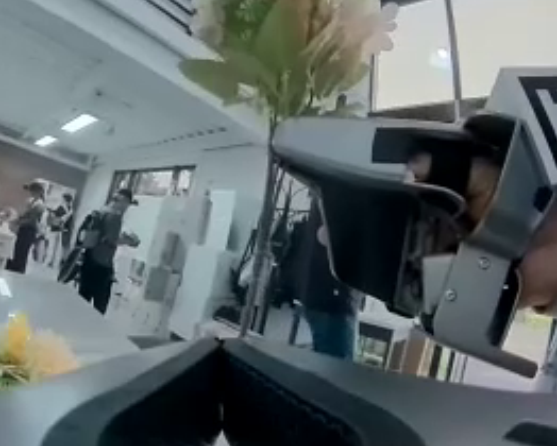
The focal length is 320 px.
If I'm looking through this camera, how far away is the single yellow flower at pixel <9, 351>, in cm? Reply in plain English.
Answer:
The single yellow flower at pixel <9, 351> sits 25.1 cm from the camera.
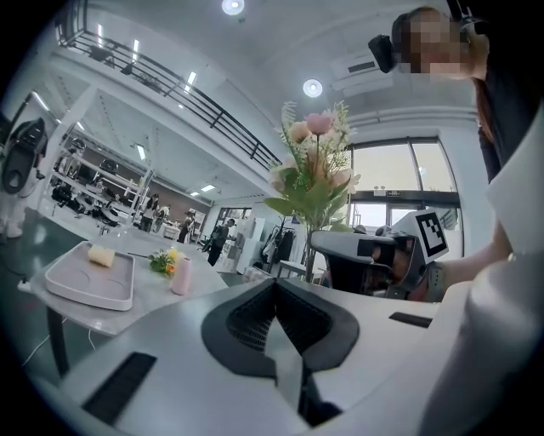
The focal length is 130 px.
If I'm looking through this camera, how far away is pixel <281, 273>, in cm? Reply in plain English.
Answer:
Pixel <281, 273> sits 225.4 cm from the camera.
